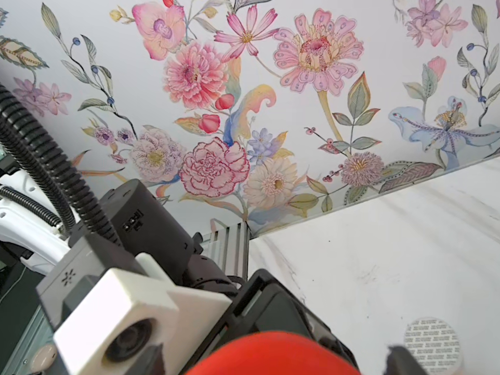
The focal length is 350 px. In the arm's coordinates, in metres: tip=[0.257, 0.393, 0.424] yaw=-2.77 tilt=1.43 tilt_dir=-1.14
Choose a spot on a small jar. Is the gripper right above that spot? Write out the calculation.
Small jar: pixel (429, 336)
Going straight down, the gripper lands at: (276, 373)
Gap right in the image ≈ 0.062 m
Gap up in the image ≈ 0.161 m
Image right, in the arm's axes = (cos(yaw), sin(yaw)) = (cos(-2.77), sin(-2.77)) = (-0.932, -0.363)
Image up, in the arm's axes = (-sin(yaw), cos(yaw)) = (0.363, -0.932)
Move = gap right · image right + gap up · image up = 0.062 · (-0.932, -0.363) + 0.161 · (0.363, -0.932) = (0.001, -0.173) m
New position = tip + move = (0.257, 0.393) + (0.001, -0.173) = (0.258, 0.220) m
Length of the move = √(0.001² + (-0.173)²) = 0.173 m
Lined up (within 0.02 m)? 0.173 ≥ 0.02, so no
